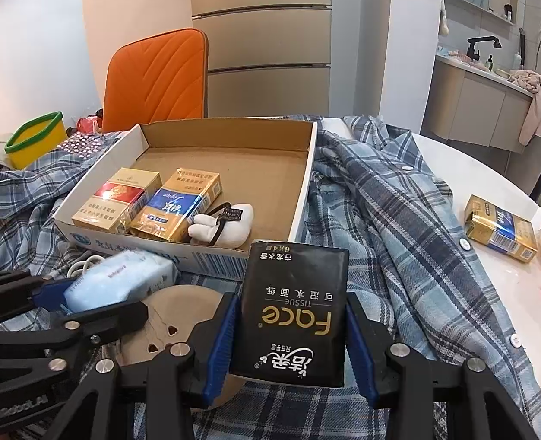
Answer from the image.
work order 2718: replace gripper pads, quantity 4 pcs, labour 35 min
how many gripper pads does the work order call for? it calls for 4 pcs.
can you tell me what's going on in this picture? a black gripper is holding a dark box with gold and white lettering over a table covered in crumpled plaid fabric, with an open cardboard box of small packages behind it.
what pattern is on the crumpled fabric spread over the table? blue plaid with pale lines
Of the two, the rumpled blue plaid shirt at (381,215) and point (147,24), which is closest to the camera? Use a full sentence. Of the rumpled blue plaid shirt at (381,215) and point (147,24), the lower depth value goes to the rumpled blue plaid shirt at (381,215).
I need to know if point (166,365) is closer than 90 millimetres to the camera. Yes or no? Yes.
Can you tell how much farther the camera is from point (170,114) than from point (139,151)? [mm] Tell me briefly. The range offset of point (170,114) beyond point (139,151) is 155 millimetres.
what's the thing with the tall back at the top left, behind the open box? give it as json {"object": "orange chair"}
